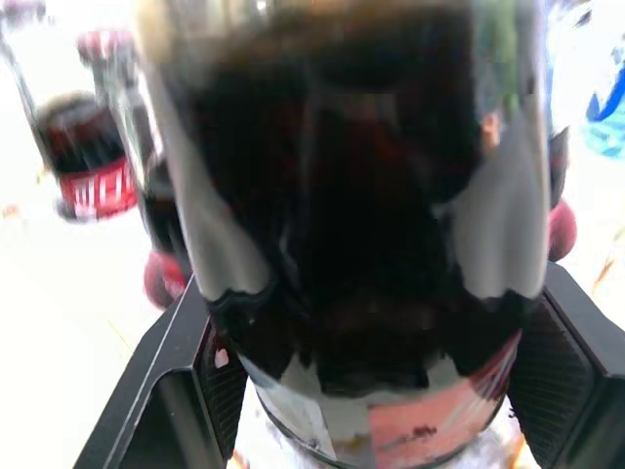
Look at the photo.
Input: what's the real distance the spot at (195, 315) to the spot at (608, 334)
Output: Around 2.6 inches
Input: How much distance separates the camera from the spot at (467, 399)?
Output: Around 2.5 inches
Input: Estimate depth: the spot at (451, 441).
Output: Around 2.6 inches
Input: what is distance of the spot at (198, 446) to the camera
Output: Around 2.5 inches
